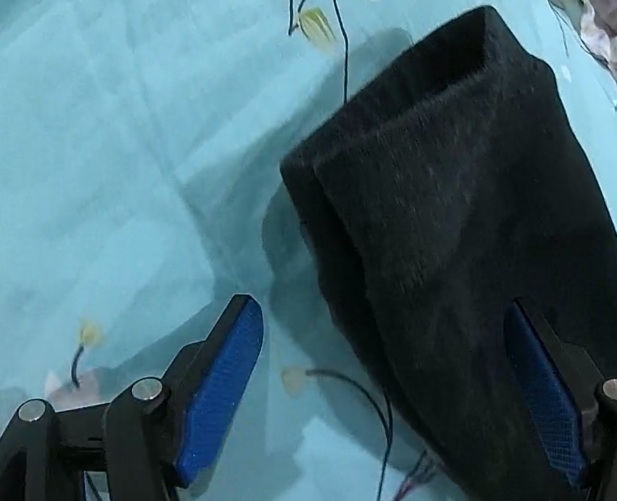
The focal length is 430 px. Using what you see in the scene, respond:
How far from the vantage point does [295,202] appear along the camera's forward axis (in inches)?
4.91

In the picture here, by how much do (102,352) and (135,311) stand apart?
0.014m

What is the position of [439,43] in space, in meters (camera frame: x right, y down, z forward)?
(0.044, -0.071, 0.132)

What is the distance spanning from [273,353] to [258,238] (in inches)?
1.31

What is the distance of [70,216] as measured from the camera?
9.8 cm

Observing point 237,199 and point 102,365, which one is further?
point 237,199

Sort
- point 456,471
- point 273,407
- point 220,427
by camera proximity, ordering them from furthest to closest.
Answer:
point 456,471 → point 273,407 → point 220,427

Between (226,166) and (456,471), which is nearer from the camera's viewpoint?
(226,166)

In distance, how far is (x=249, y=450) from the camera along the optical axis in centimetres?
11.4

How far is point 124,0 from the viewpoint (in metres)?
0.102

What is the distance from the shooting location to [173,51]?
11.3cm

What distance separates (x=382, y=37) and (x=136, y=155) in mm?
108

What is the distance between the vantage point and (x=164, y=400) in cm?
7.9

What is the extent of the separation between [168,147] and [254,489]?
0.323 feet

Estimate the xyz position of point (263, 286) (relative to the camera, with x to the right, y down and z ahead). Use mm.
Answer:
(-13, 10, 124)

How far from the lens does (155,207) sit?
4.35 inches

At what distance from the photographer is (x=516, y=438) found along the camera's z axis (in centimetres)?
13.4

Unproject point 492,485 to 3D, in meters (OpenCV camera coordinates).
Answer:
(0.065, 0.093, 0.139)

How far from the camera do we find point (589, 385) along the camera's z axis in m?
0.072

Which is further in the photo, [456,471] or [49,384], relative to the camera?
[456,471]

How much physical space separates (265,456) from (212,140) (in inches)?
3.59

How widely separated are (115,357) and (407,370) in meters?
0.080

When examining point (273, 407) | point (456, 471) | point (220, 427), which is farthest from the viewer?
point (456, 471)
